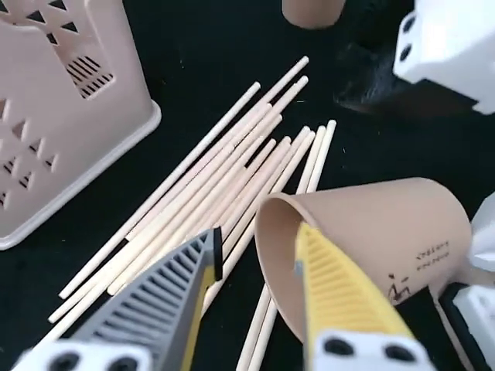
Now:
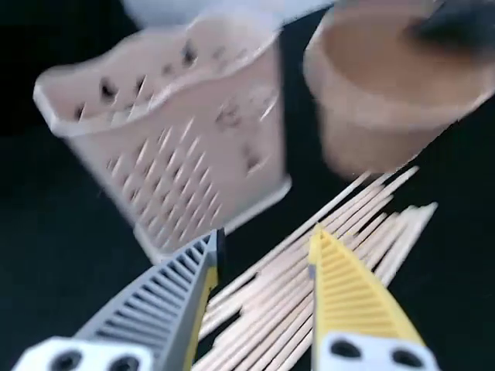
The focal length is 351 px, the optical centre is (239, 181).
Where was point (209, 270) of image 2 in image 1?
on the gripper
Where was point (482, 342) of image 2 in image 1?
hidden
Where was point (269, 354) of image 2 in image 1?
hidden
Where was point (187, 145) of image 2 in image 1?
out of view
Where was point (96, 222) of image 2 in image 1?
out of view
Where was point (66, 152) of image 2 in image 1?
out of view
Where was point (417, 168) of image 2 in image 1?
[306, 78]
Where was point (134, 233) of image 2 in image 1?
out of view
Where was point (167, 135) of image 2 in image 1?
out of view
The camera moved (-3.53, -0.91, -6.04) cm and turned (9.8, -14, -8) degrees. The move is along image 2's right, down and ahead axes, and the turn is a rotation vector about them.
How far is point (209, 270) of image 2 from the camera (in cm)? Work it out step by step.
Match in image 1: it moves with the camera, so can't triangulate
Estimated depth ~ 11.2 cm
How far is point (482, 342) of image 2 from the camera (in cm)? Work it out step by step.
Match in image 1: hidden, so can't triangulate
Estimated depth ~ 22.2 cm
